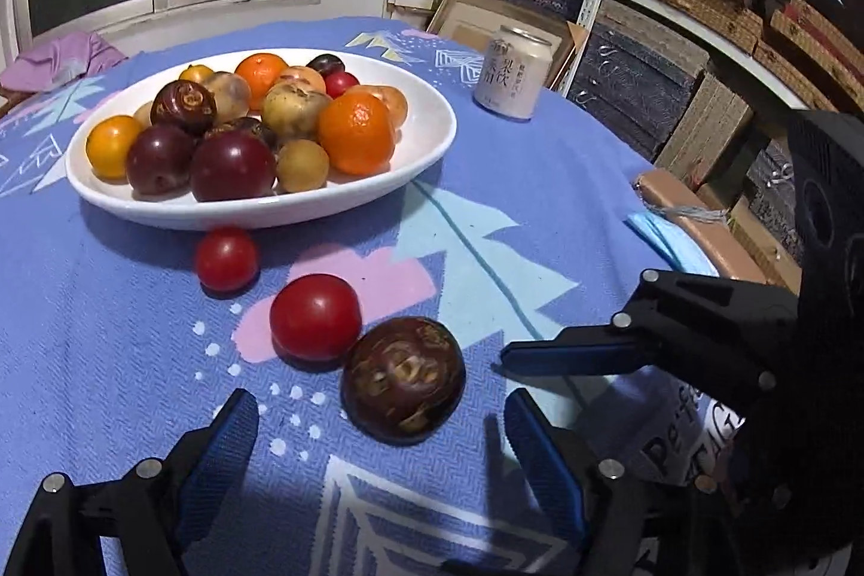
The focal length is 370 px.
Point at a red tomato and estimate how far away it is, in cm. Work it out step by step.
Pixel: (314, 316)
Edge pixels: (269, 317), (361, 317)
Size in pixels = 361 − 269 = 92 px
Actual size ≈ 3.2 cm
Distance from the camera = focal length × actual size ÷ size in pixels = 370 × 3.2 ÷ 92 = 12.9 cm
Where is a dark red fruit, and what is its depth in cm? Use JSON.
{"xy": [234, 164], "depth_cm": 14.1}
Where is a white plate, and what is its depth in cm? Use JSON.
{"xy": [430, 124], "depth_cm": 22.4}
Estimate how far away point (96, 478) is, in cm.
9.1
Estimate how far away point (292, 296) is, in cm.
12.2
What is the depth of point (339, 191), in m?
0.140
